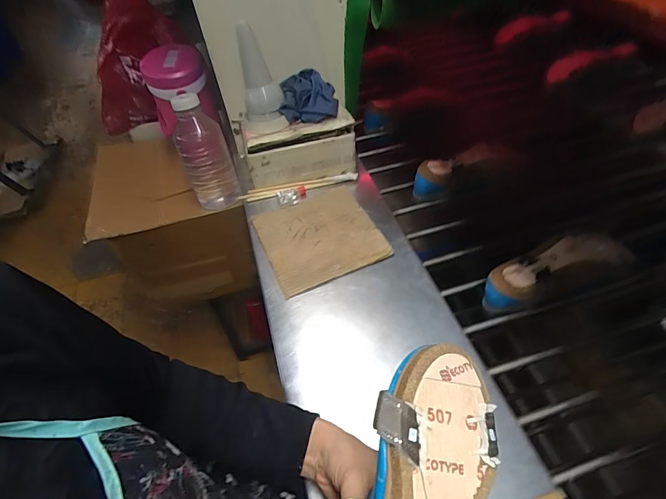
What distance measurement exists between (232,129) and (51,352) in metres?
0.58

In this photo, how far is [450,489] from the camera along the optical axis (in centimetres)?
24.2

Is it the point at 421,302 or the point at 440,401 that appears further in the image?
the point at 421,302

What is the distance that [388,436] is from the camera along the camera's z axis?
0.24 meters

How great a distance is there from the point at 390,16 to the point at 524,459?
72.1 cm

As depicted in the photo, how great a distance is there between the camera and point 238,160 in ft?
2.58

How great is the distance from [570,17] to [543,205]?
846 millimetres

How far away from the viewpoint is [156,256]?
0.83 meters

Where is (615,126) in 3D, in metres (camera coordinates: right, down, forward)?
(0.646, -0.282, 0.855)

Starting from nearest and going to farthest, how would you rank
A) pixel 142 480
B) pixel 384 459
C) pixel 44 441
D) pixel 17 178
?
pixel 44 441
pixel 142 480
pixel 384 459
pixel 17 178

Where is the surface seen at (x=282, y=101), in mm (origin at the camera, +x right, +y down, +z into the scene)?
(-87, -256, 644)

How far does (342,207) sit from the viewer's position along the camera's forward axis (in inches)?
25.11

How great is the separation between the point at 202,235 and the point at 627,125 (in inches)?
39.04

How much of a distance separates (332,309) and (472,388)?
0.25 meters

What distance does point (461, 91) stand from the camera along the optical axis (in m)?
0.95

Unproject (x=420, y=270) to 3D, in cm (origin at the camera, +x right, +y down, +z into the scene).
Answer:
(13.2, 3.1, 56.0)

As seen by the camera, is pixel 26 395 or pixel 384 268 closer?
pixel 26 395

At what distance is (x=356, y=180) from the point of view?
702 mm

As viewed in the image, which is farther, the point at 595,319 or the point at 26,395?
the point at 595,319

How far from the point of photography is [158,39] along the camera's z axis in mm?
867

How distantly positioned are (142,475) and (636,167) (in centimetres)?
94.1

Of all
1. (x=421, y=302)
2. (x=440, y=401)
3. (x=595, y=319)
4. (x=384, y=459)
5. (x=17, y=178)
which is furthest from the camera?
(x=17, y=178)

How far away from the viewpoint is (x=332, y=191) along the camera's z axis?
0.69 meters
